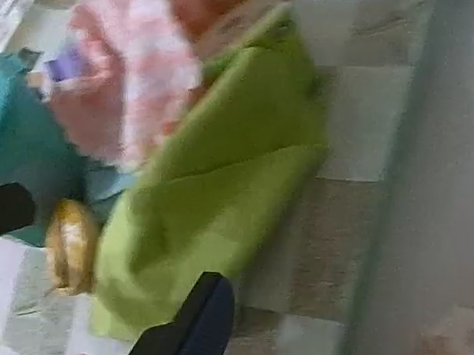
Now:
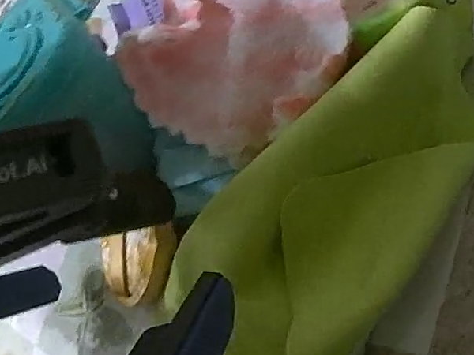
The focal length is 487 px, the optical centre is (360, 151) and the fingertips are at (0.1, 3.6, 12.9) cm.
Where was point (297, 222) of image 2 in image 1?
[173, 218]
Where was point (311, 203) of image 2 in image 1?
[181, 202]
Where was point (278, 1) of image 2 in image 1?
[154, 53]
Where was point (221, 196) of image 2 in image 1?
[124, 203]
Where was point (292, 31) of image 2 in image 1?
[164, 74]
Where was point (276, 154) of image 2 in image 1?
[153, 167]
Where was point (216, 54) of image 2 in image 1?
[120, 96]
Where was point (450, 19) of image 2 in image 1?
[279, 54]
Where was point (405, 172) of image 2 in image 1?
[250, 173]
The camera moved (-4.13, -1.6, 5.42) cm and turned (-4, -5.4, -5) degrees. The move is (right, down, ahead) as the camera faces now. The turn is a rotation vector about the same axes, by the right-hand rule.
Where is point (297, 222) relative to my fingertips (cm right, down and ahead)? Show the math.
Same point in image 1: (173, 218)
Lens distortion: too large to triangulate
Depth ≈ 14.5 cm
Right of the camera = (x - centre x) * depth / focal length = (297 - 360) * 14.5 / 487 = -1.9 cm
Down from the camera = (y - centre y) * depth / focal length = (222 - 151) * 14.5 / 487 = 2.1 cm
From the fingertips = (right, down, depth) - fingertips = (-1.9, 2.1, 14.5) - (0.1, 3.6, 12.9) = (-2.0, -1.5, 1.6) cm
Would the fingertips close on that exact spot? no
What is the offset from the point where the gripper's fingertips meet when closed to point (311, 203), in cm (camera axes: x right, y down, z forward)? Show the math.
Same point in image 1: (181, 202)
Lens distortion: too large to triangulate
Depth ≈ 14.7 cm
Right of the camera = (x - centre x) * depth / focal length = (311 - 360) * 14.7 / 487 = -1.5 cm
Down from the camera = (y - centre y) * depth / focal length = (203 - 151) * 14.7 / 487 = 1.6 cm
From the fingertips = (right, down, depth) - fingertips = (-1.5, 1.6, 14.7) - (0.1, 3.6, 12.9) = (-1.6, -2.0, 1.8) cm
Would the fingertips close on that exact spot? no
